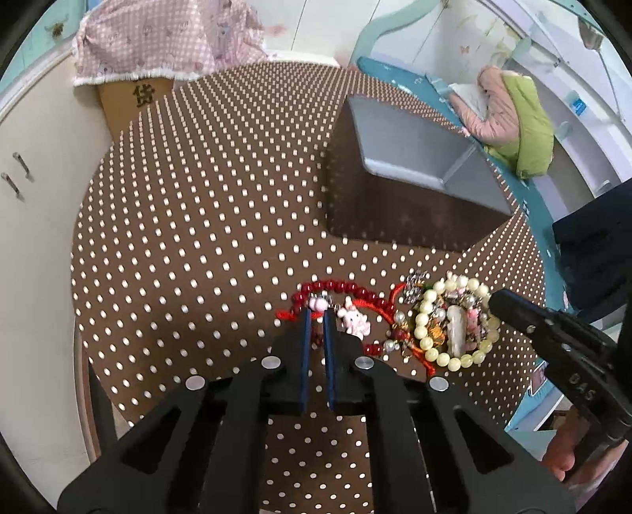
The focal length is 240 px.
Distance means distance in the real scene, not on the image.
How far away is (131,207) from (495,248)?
367 mm

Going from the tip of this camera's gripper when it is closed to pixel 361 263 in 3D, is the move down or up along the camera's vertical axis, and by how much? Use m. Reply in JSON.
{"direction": "up", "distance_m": 0.029}

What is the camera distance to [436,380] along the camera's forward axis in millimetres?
68

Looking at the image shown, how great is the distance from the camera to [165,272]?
0.14 metres

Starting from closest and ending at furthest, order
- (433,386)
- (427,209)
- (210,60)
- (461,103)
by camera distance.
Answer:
(433,386)
(427,209)
(210,60)
(461,103)

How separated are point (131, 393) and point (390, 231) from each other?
210 mm

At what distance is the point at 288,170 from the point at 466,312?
7.54 inches

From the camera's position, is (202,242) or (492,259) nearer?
(202,242)

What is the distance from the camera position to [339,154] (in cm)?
16.6

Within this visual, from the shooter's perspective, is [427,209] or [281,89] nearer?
[427,209]

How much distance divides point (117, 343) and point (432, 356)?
0.21 meters

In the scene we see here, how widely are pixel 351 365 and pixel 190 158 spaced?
20.1cm

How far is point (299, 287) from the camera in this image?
15.7 cm

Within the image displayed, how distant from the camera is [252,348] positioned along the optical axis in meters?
0.13

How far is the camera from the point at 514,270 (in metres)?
0.22

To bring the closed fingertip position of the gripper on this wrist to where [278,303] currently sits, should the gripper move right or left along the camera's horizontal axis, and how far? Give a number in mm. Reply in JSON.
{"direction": "left", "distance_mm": 24}

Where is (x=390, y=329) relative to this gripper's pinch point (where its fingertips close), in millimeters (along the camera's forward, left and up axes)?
(27, -52, -17)

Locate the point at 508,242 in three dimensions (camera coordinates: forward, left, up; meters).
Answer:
(0.243, -0.250, 0.016)

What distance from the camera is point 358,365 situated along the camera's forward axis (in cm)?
7.7

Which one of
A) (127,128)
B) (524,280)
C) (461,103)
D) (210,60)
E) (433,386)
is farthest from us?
(461,103)

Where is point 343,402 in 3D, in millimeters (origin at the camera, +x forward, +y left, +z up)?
(67, -9, -47)

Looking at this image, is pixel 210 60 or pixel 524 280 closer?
pixel 524 280

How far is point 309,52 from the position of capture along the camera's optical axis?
3.649 feet

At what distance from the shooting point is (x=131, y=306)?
0.12 metres

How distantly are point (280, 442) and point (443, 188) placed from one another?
0.28 meters

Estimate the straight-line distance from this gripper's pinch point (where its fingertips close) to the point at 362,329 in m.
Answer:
0.04

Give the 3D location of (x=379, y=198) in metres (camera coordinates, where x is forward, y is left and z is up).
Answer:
(0.137, -0.037, 0.033)
